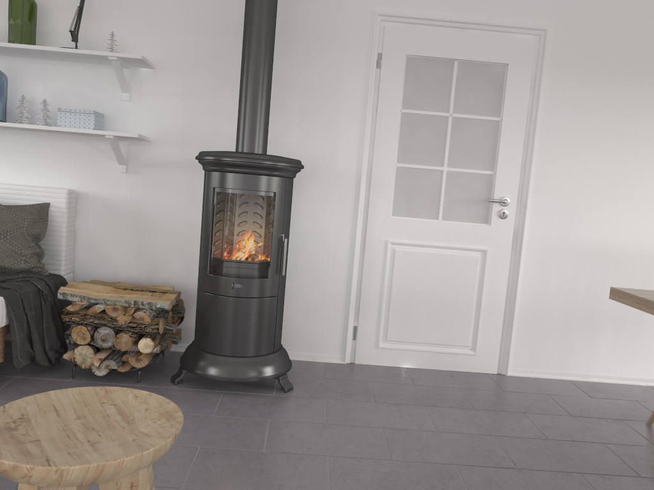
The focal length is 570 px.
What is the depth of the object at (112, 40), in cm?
310.1
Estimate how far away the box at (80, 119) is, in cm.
314.3
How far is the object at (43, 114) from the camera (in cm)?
313.3
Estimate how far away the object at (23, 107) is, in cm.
316.0
